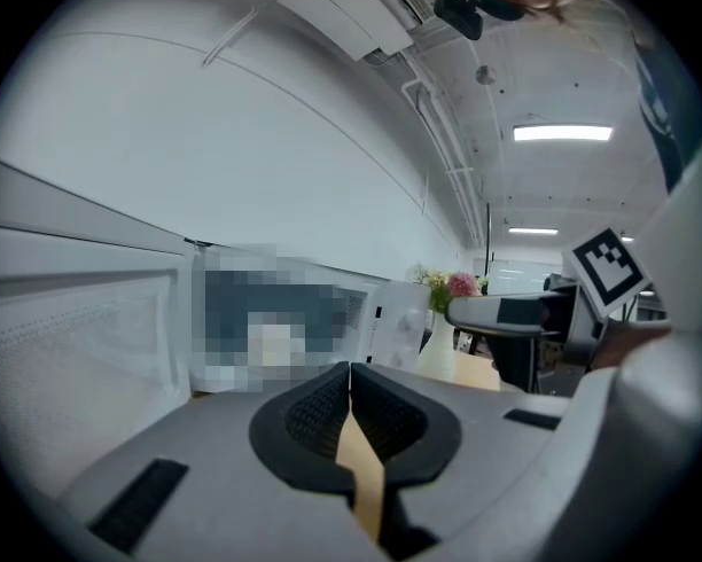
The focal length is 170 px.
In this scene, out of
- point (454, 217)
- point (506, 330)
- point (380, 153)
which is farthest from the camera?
point (454, 217)

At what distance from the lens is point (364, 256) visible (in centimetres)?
144.6

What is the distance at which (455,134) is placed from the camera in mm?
1494

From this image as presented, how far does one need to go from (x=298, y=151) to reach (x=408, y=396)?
4.116 feet

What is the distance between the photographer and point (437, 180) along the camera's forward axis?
268.0cm

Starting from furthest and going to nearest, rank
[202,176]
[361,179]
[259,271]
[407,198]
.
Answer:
[407,198] → [361,179] → [202,176] → [259,271]

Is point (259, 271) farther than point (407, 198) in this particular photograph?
No

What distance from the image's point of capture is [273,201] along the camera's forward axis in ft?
2.785

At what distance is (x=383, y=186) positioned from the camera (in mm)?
1580

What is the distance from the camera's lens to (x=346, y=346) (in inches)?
14.45

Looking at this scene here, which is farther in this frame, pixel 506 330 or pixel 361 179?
pixel 361 179

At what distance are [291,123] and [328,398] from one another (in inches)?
53.48

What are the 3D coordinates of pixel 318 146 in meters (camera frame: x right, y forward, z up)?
(-0.223, 1.002, 0.932)

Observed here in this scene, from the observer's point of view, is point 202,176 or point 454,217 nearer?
point 202,176

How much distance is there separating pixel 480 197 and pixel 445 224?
129.9 cm

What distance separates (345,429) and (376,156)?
192.8 centimetres

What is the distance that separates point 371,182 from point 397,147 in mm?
854

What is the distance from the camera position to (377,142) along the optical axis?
146.7 cm

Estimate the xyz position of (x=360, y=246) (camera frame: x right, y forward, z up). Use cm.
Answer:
(8.0, 140.0, 28.8)

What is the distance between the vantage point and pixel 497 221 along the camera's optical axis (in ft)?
12.193

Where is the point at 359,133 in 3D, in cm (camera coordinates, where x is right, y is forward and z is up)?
(8.1, 127.0, 132.3)

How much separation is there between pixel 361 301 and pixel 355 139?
1.550m

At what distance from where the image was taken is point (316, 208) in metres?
1.055
